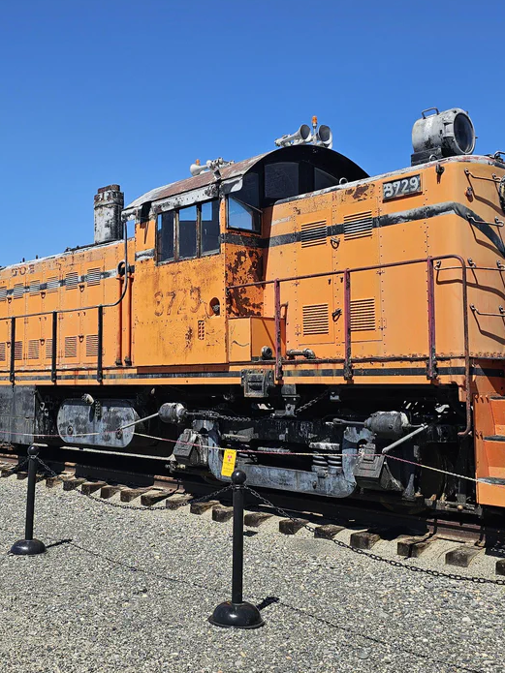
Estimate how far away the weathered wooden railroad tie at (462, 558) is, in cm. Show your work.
Edges: (445, 555), (477, 555)
True size ~ 29.3 cm
Size in the image = 477 - 445 = 32 px
Focal length ~ 730 px
Distance = focal length * true size / size in the image = 730 * 29.3 / 32 = 668.4 cm
